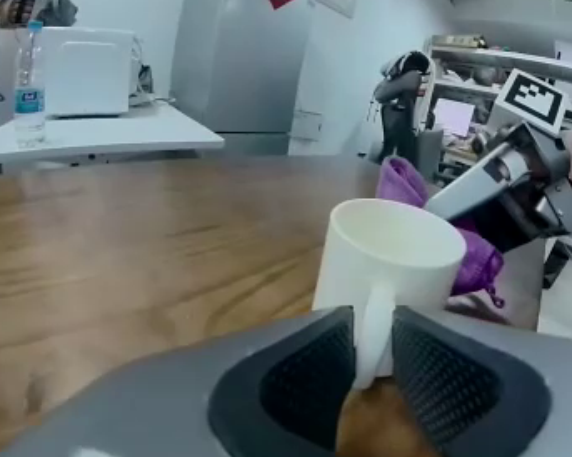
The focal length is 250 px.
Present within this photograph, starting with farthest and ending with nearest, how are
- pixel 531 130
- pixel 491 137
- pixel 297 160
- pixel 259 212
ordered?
pixel 297 160 → pixel 259 212 → pixel 491 137 → pixel 531 130

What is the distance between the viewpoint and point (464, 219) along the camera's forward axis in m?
0.177

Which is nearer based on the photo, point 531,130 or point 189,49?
point 531,130

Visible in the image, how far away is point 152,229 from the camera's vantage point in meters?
0.294

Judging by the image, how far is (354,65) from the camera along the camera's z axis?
185.8cm

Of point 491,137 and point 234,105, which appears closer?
point 491,137

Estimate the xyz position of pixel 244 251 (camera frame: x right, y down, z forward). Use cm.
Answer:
(-4.4, 2.4, 27.9)

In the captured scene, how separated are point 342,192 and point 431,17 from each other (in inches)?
138.74

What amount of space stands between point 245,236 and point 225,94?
104.4 centimetres

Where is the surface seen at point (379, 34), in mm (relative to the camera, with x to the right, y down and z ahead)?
(767, -1810, 1798)

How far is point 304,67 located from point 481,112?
2332 mm

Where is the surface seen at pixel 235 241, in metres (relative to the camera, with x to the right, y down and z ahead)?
(-0.056, 0.014, 0.294)

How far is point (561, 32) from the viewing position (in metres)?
1.315

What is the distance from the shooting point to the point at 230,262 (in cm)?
26.1

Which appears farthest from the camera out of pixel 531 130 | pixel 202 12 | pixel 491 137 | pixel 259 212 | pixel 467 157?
pixel 467 157

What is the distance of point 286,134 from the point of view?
1444 millimetres

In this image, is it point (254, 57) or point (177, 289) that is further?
point (254, 57)

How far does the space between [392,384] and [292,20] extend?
1494mm

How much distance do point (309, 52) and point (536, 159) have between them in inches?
75.64

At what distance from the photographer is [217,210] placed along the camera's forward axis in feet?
1.150

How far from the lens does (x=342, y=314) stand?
107mm

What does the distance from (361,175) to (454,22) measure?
4130 mm

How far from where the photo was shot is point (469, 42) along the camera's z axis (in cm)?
190.4
